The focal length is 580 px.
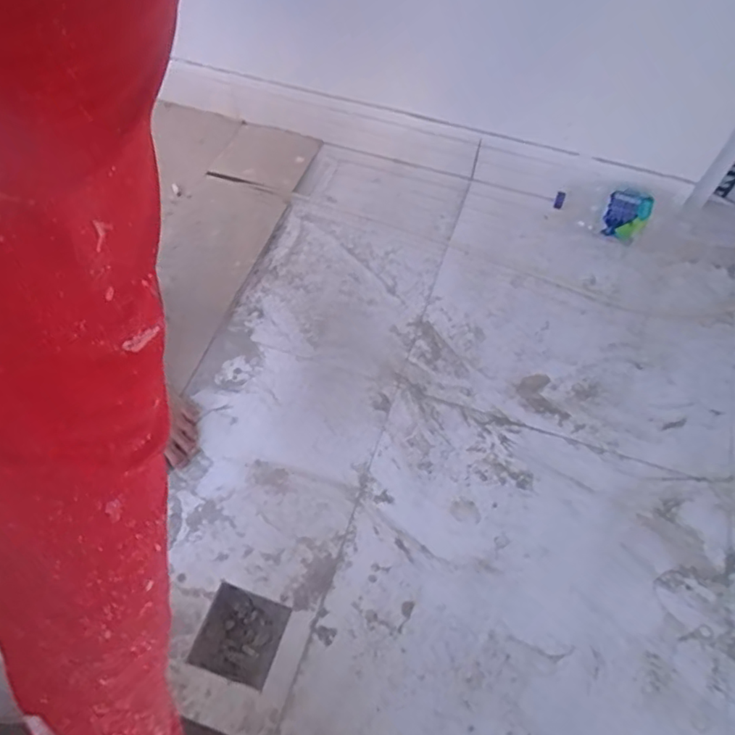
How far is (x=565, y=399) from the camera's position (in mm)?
897

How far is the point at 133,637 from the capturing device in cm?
26.9

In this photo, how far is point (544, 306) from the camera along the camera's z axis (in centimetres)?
100.0

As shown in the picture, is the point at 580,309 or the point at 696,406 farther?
the point at 580,309

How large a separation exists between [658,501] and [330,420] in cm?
48.4

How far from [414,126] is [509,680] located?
3.063ft

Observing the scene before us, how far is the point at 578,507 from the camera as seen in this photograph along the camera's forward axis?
80.6 cm

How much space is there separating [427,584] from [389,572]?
0.051m

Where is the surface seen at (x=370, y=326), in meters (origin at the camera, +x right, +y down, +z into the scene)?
(0.004, -0.069, 0.969)

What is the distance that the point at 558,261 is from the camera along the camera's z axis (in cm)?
105.9

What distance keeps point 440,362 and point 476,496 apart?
0.737 feet

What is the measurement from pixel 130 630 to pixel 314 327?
28.15 inches

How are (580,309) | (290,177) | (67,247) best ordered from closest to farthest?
(67,247), (580,309), (290,177)

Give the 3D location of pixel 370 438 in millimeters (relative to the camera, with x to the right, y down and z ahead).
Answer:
(5, 106, 858)

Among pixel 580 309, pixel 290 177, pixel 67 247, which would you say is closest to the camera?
pixel 67 247

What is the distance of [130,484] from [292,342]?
695 mm

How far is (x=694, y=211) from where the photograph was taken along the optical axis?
1022mm

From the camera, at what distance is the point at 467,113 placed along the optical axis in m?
1.022

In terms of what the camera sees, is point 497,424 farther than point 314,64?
No

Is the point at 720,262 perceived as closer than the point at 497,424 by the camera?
No

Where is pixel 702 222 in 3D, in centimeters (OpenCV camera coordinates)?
(59.7, -25.9, 102.4)

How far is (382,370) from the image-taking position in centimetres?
92.4

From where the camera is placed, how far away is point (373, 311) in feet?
3.228
